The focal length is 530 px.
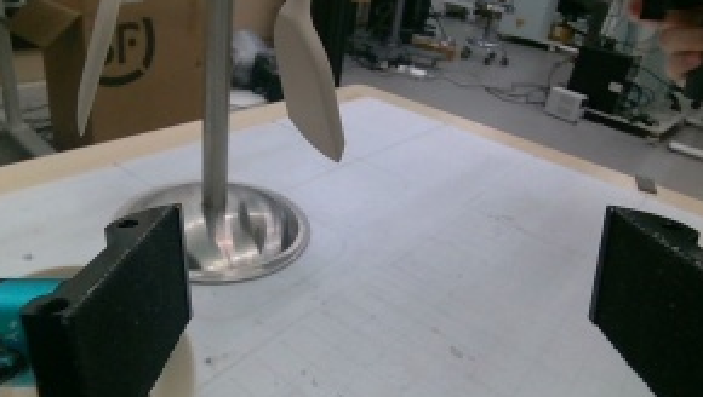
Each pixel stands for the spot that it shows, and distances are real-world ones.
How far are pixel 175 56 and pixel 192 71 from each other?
0.303 feet

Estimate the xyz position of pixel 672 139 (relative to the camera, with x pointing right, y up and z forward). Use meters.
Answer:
(1.840, 0.341, 3.051)

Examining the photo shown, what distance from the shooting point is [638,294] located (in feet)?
0.279

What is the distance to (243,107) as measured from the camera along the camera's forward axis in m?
2.468

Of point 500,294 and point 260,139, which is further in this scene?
point 260,139

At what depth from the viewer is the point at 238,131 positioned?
585mm

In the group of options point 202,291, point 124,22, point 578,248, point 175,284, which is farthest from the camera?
point 124,22

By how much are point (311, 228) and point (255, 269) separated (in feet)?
0.250

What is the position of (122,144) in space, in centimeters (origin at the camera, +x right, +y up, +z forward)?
(-22.7, 5.4, 51.6)

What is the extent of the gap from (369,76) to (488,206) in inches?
118.47

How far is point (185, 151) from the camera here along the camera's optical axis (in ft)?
1.709

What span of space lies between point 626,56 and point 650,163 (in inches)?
25.54

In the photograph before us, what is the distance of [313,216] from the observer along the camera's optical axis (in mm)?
443

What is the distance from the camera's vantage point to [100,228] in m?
0.382

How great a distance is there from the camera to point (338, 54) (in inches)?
64.84

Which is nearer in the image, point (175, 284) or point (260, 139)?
point (175, 284)

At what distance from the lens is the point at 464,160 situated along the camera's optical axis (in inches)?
23.71

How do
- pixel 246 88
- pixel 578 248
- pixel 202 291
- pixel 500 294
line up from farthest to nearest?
1. pixel 246 88
2. pixel 578 248
3. pixel 500 294
4. pixel 202 291

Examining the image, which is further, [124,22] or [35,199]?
[124,22]

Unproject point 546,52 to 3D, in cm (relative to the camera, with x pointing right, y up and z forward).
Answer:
(175.7, 132.5, 480.8)

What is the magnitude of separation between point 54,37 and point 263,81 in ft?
3.785

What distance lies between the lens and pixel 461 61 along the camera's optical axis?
4.027 metres

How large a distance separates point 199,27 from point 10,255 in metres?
1.657
